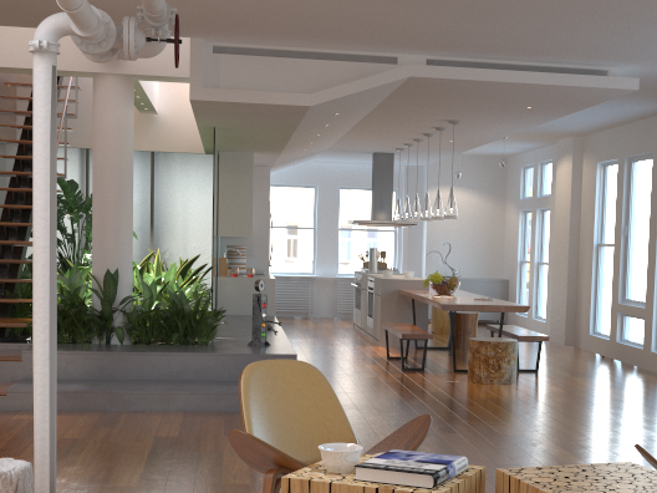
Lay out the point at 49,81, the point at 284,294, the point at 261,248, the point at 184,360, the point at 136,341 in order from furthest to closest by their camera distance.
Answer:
the point at 284,294
the point at 261,248
the point at 136,341
the point at 184,360
the point at 49,81

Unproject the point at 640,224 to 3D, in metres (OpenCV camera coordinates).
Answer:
(3.48, -0.25, 12.16)

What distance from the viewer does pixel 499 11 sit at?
6801 mm

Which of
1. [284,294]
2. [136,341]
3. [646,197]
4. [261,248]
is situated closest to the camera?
[136,341]

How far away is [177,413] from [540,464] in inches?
113

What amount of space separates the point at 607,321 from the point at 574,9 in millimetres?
7119

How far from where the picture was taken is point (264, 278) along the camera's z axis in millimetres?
13121

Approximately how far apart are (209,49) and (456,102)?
96.6 inches

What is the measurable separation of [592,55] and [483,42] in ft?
2.96

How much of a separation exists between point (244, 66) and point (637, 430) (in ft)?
12.9

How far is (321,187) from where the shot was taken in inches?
720

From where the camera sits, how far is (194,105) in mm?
8566

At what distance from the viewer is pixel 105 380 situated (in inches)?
341

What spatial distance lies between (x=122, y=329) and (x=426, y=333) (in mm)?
3251

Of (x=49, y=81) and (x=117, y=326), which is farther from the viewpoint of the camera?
(x=117, y=326)

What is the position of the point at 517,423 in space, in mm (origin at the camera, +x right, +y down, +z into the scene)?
(1363, 1282, 7850)

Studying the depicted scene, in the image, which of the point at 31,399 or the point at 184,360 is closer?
the point at 31,399

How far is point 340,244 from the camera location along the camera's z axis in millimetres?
18421

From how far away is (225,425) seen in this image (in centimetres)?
760

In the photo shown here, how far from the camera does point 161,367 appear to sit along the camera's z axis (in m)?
8.73

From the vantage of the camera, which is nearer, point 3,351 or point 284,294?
point 3,351

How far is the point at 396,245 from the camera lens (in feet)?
60.6

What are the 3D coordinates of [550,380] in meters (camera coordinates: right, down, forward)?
(2.14, 1.29, 10.46)
